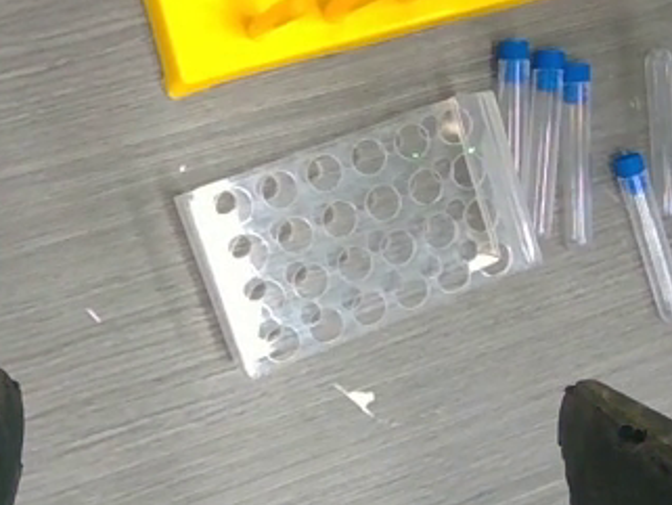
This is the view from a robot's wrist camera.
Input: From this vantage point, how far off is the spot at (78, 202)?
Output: 35.9cm
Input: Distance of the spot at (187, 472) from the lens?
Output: 38.3cm
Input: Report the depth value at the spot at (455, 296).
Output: 41.1cm
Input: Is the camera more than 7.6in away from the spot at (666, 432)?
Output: no
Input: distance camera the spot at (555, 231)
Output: 42.0cm
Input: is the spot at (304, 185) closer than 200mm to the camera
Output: no
